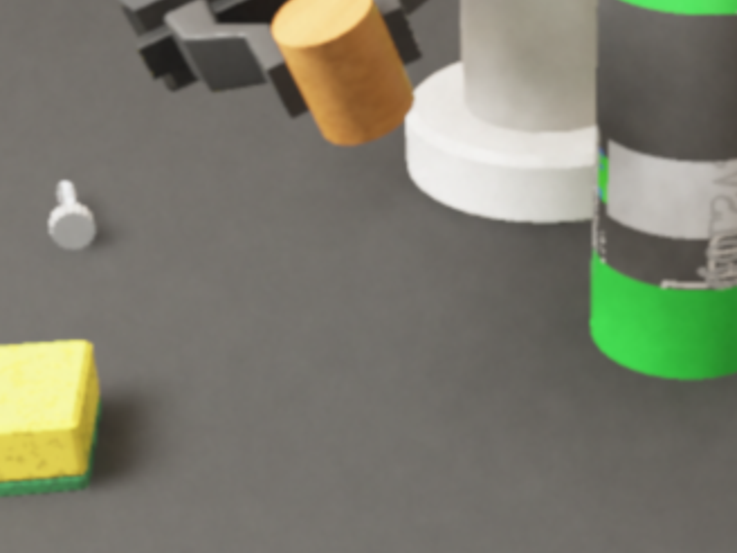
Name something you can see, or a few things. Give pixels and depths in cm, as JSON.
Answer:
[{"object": "cylinder", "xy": [344, 61], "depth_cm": 44.7}, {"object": "bolt", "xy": [70, 221], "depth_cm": 73.7}]

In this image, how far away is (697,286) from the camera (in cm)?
60.4

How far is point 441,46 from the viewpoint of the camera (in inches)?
37.02

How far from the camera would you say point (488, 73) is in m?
0.74

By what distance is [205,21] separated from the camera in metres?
0.49

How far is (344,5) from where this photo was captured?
0.45m
